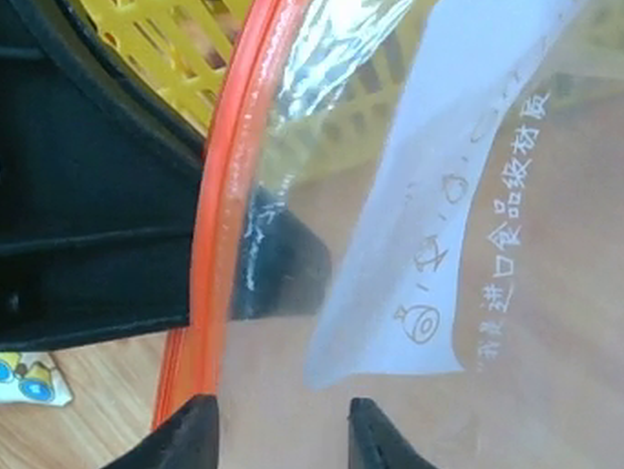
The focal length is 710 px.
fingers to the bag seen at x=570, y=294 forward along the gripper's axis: 15.7 cm
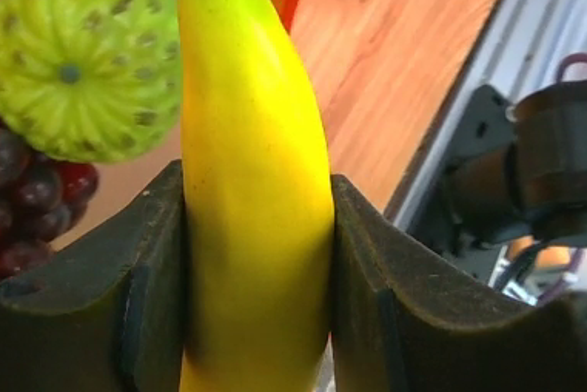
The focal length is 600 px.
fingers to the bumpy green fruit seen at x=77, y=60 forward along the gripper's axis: 5.3 cm
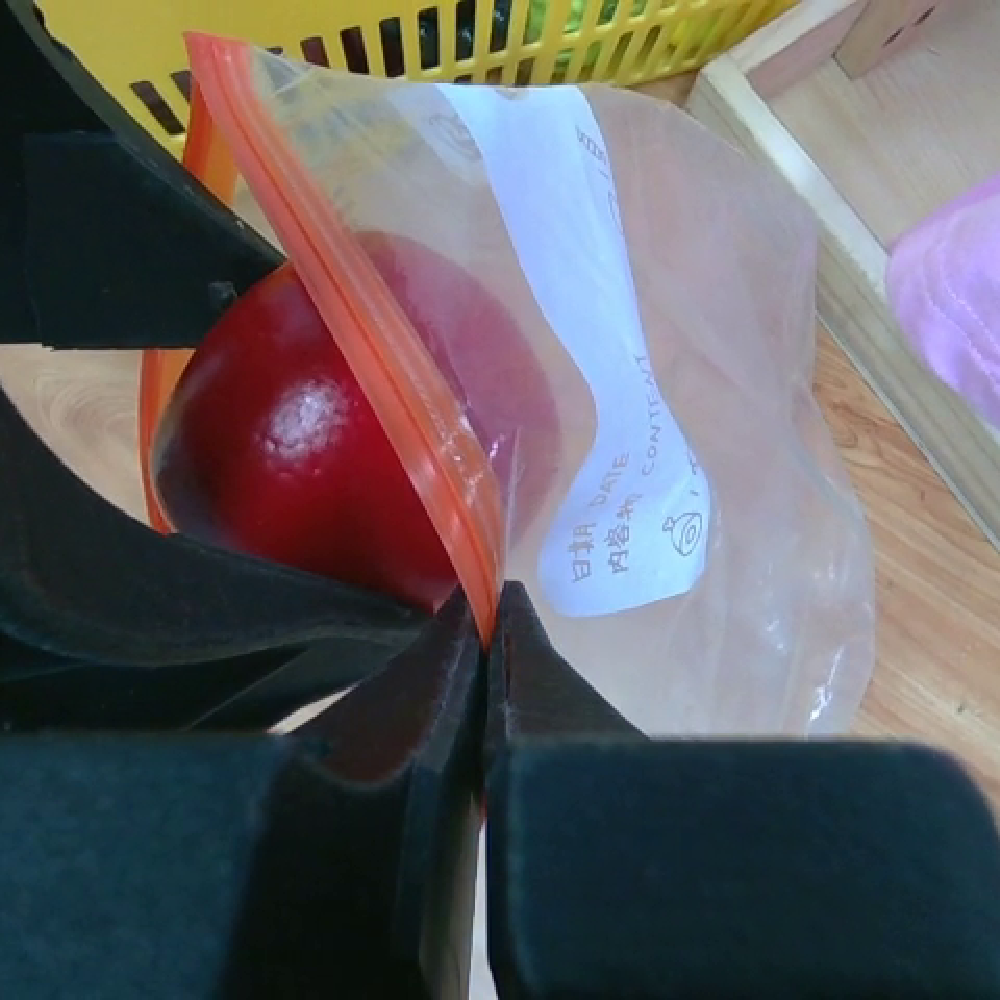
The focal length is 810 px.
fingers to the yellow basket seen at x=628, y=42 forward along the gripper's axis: 31.3 cm
